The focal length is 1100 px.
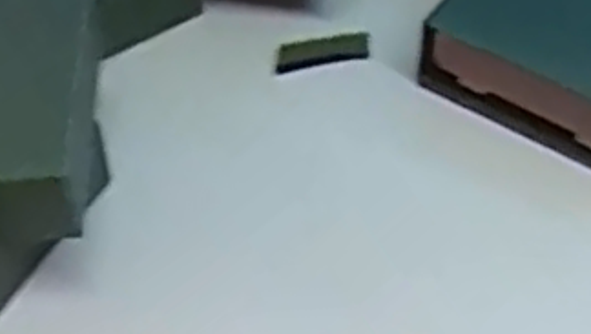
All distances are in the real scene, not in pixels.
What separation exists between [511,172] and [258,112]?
0.340 feet

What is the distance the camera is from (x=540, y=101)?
0.436 meters

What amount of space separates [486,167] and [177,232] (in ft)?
0.401

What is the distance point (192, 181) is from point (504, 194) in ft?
0.397

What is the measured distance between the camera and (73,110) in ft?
1.177

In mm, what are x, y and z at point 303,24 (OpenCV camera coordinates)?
(3, -60, 464)

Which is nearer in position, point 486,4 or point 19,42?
point 19,42

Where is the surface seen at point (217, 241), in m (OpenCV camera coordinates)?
(-0.029, 0.028, 0.420)

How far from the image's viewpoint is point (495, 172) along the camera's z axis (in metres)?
0.430

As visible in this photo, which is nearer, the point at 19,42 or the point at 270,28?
the point at 19,42

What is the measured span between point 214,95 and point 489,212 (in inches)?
4.69

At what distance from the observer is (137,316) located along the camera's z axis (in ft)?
1.361

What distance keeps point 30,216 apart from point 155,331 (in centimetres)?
7.8

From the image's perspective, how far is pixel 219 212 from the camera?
16.71 inches

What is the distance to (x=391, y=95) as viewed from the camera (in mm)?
450

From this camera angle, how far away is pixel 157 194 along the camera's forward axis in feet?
1.397

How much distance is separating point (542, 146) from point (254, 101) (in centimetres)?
11.6

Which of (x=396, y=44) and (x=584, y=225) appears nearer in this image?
(x=584, y=225)

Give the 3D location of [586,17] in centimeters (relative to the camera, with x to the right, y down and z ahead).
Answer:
(11.6, -6.0, 43.8)

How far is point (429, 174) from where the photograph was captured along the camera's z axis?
434 millimetres

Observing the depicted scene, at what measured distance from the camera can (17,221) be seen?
0.361 m
